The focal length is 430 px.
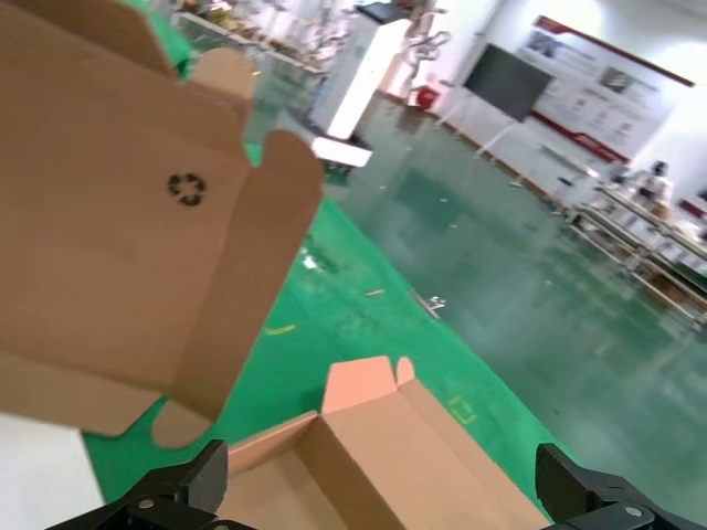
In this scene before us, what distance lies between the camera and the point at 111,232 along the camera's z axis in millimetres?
302

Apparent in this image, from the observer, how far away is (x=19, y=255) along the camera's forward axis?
30.1 centimetres

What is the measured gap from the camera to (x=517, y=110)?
5.916 metres

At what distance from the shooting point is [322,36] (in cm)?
510.3

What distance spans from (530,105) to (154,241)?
253.07 inches

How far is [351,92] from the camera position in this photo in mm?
3009

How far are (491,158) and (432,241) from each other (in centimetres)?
357.5

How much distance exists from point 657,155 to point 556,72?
65.80 inches

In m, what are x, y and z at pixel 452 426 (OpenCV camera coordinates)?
(0.111, 0.183, 0.497)

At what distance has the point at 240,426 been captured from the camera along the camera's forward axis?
410mm

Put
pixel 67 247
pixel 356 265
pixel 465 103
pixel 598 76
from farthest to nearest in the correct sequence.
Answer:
1. pixel 465 103
2. pixel 598 76
3. pixel 356 265
4. pixel 67 247

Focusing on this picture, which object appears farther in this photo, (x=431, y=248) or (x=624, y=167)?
(x=624, y=167)

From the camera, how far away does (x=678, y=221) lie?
16.176ft

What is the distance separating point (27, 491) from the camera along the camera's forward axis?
0.285m

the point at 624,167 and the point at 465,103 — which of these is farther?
the point at 465,103

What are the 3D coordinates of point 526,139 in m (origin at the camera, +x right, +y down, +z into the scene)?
(2.357, -1.772, 5.955)

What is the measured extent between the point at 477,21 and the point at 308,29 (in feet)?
8.711

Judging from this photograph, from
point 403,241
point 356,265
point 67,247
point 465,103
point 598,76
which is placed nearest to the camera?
point 67,247

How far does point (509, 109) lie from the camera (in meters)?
5.974

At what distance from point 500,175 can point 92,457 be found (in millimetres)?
6391

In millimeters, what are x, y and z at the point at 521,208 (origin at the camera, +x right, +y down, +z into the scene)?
(2039, -733, 5301)

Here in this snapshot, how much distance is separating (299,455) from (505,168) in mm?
6335
